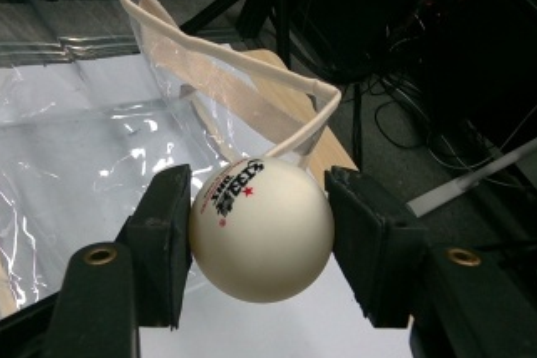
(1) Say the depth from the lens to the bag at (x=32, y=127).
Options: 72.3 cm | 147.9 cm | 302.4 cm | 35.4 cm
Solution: 35.4 cm
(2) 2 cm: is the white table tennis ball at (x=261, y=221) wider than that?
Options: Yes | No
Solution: Yes
